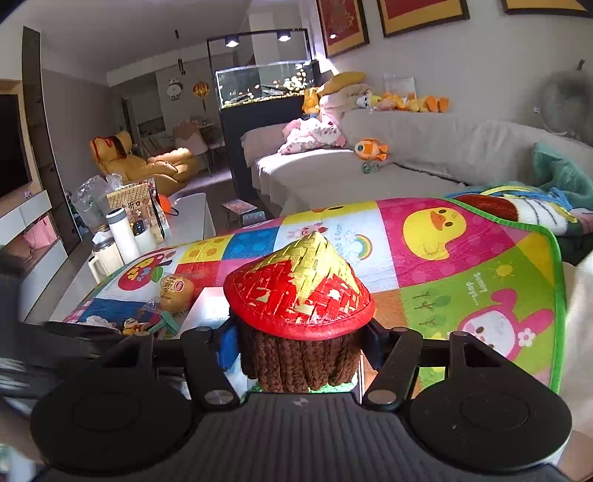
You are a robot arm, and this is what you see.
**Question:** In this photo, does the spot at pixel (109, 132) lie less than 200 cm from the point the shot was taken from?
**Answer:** No

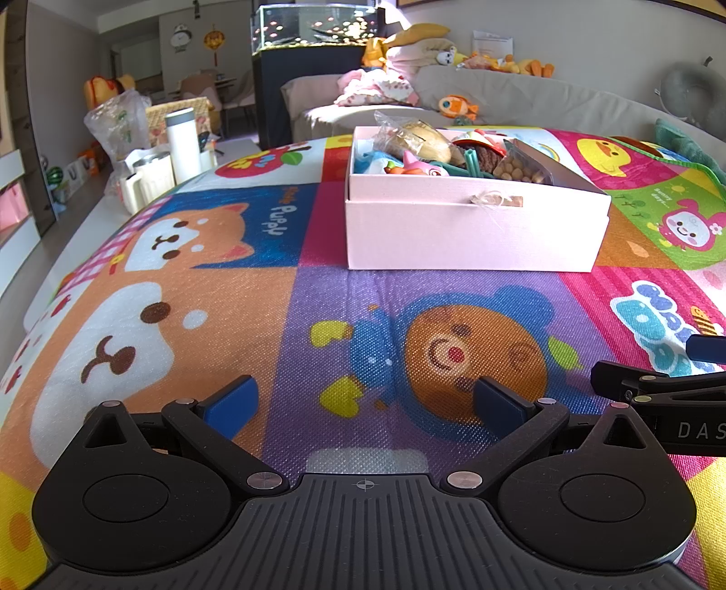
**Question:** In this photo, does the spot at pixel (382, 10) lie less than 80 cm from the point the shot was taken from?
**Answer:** No

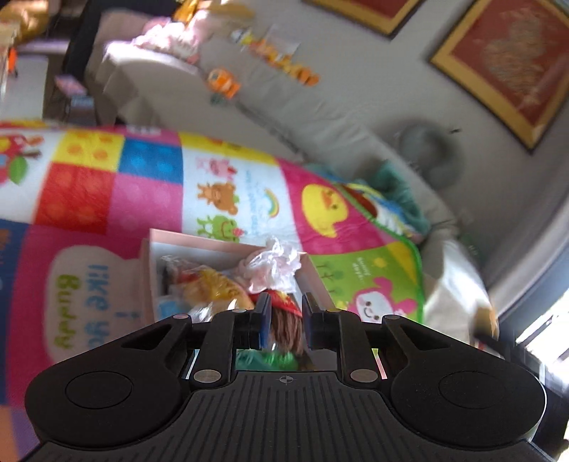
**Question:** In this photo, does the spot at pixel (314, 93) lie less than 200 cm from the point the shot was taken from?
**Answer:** Yes

